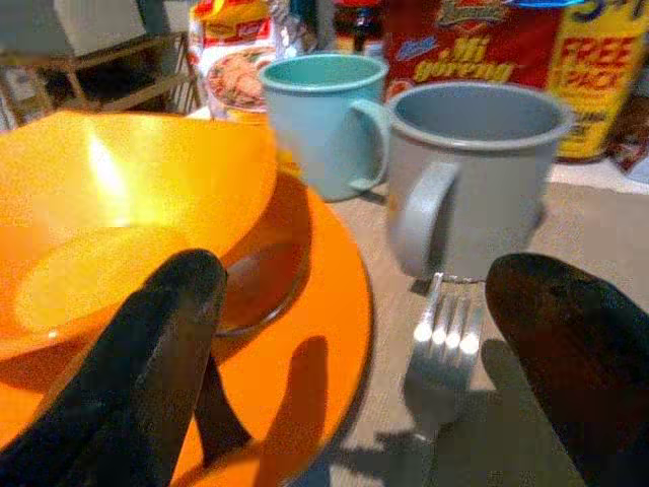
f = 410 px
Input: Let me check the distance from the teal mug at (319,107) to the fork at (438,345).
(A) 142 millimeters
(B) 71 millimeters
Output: (A) 142 millimeters
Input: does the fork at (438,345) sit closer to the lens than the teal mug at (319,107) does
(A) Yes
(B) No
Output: (A) Yes
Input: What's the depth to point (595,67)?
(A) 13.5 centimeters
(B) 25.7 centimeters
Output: (B) 25.7 centimeters
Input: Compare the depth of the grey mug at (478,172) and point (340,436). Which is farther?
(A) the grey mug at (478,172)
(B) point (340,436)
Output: (A) the grey mug at (478,172)
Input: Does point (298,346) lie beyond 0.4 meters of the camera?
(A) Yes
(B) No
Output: (B) No
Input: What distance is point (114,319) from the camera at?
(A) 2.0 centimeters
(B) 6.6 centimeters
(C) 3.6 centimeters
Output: (B) 6.6 centimeters
